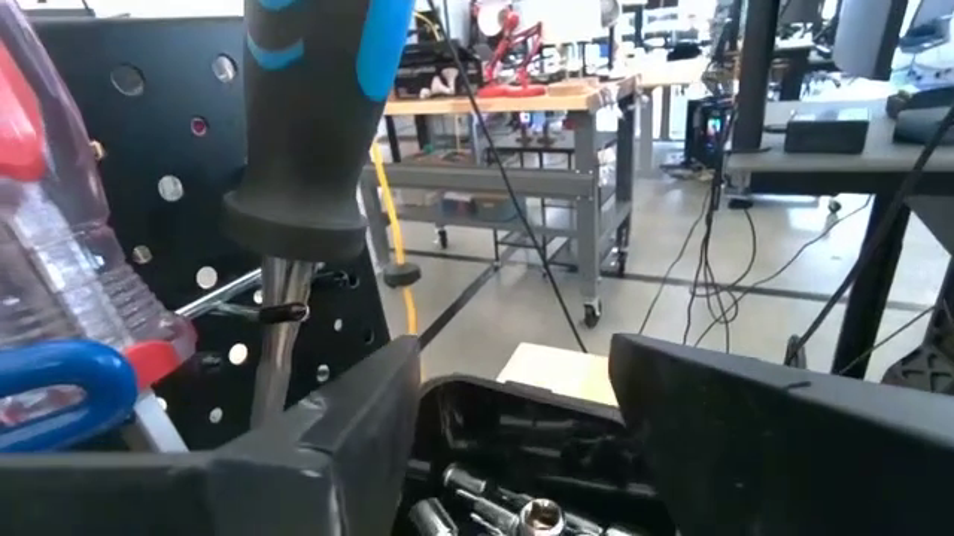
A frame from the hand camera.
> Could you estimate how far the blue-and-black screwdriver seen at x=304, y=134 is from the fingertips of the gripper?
3 in
